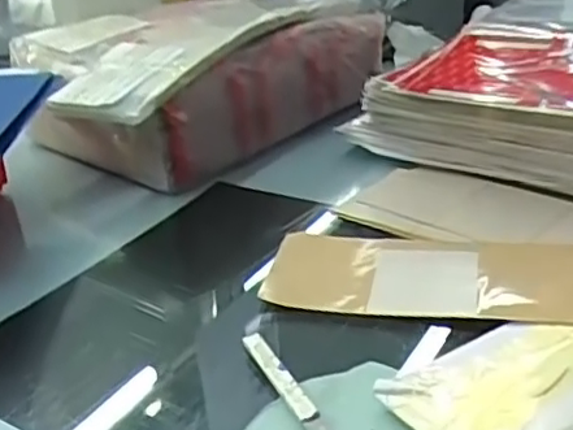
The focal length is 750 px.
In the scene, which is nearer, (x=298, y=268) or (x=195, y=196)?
(x=298, y=268)

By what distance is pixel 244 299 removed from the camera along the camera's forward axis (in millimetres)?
1315

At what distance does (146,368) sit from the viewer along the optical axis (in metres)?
1.539

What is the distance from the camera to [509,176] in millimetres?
599

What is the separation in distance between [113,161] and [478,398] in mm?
409

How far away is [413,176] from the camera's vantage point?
62.3cm

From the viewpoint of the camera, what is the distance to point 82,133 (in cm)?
68.8

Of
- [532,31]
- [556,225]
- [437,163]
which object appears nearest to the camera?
[556,225]

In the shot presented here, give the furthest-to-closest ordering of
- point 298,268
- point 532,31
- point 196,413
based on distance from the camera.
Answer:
point 196,413, point 532,31, point 298,268

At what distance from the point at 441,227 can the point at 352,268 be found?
76 mm

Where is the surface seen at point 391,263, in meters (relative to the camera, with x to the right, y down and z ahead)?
(0.071, 0.033, 0.508)

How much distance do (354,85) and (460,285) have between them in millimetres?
342

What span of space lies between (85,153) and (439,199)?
12.96 inches

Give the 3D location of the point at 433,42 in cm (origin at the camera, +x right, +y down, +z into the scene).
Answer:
(18.3, -21.6, 94.7)

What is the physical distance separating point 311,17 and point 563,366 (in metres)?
0.473

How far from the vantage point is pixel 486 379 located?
38.7 centimetres

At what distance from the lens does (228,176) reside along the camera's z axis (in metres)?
0.657

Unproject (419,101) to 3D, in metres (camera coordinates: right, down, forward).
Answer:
(0.104, -0.089, 0.595)

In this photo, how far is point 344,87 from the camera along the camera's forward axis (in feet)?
2.548

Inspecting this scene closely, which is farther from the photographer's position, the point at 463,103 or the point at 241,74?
the point at 241,74

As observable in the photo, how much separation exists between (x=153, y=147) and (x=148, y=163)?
1.7 cm

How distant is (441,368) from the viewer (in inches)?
15.68

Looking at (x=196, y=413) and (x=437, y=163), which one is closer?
(x=437, y=163)
